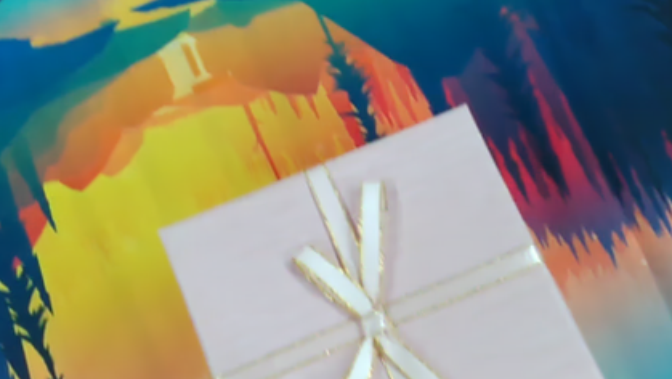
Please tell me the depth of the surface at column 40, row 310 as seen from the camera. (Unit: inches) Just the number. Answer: 15.4
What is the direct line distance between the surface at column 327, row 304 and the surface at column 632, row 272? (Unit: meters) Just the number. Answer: 0.195
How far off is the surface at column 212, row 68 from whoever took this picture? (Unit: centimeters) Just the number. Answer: 40.7
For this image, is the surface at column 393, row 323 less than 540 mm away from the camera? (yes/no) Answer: Yes
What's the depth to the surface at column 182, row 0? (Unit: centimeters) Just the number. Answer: 41.0
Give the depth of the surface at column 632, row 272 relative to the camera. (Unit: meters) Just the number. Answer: 0.402
